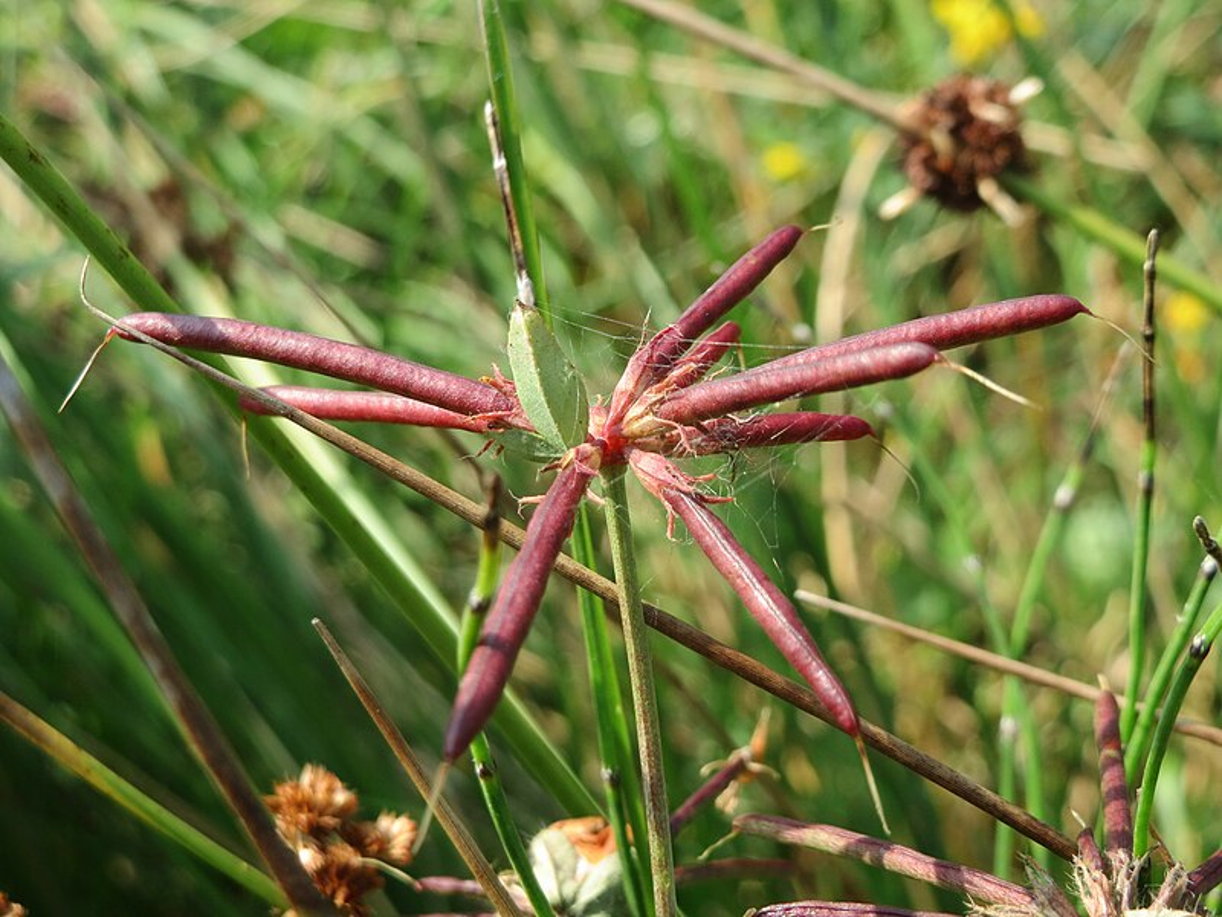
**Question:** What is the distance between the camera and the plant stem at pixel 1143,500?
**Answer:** Roughly 143 millimeters from the viewpoint.

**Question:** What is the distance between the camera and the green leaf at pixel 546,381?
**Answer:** Roughly 108 millimeters from the viewpoint.

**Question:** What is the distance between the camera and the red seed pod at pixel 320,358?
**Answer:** Roughly 111 millimeters from the viewpoint.

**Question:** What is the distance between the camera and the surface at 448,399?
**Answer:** Roughly 112 millimeters from the viewpoint.

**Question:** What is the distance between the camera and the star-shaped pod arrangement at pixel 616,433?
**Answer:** Roughly 112 millimeters from the viewpoint.

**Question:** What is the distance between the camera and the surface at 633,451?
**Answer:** Roughly 112 millimeters from the viewpoint.

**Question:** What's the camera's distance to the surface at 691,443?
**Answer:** 110 millimeters from the camera.

